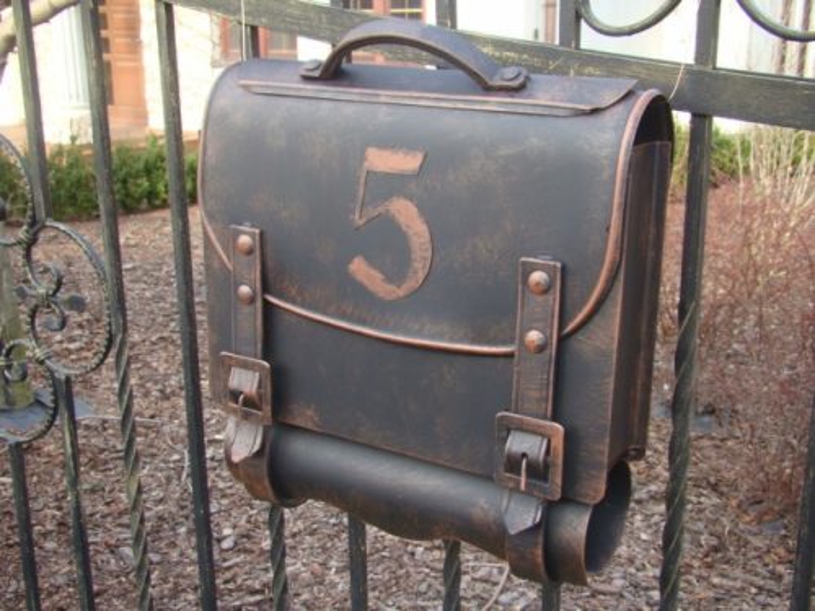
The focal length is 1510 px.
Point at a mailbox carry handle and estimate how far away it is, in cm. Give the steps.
Position in the image: (421, 43)
Edge pixels: (307, 62), (525, 70)
Span in pixels = √((525 - 307)² + (70 - 62)²) = 218 px
Real span ≈ 17.5 cm
Depth = focal length × real span / span in pixels = 1510 × 17.5 / 218 = 121.2 cm
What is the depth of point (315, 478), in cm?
136.1
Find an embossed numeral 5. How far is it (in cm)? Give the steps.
Position in the image: (400, 219)
Edge pixels: (390, 149), (396, 298)
Span in pixels = √((396 - 390)² + (298 - 149)²) = 149 px
Real span ≈ 12.3 cm
Depth = focal length × real span / span in pixels = 1510 × 12.3 / 149 = 124.7 cm
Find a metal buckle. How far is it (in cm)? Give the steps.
Position in the image: (528, 455)
Edge pixels: (509, 413), (550, 499)
Span in pixels = √((550 - 509)² + (499 - 413)²) = 95 px
Real span ≈ 7.6 cm
Depth = focal length × real span / span in pixels = 1510 × 7.6 / 95 = 120.8 cm
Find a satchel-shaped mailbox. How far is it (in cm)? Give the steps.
Position in the image: (439, 290)
Edge pixels: (336, 51), (561, 579)
Span in pixels = √((561 - 336)² + (579 - 51)²) = 574 px
Real span ≈ 47.1 cm
Depth = focal length × real span / span in pixels = 1510 × 47.1 / 574 = 123.9 cm
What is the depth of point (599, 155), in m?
1.15
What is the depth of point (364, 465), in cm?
132.8
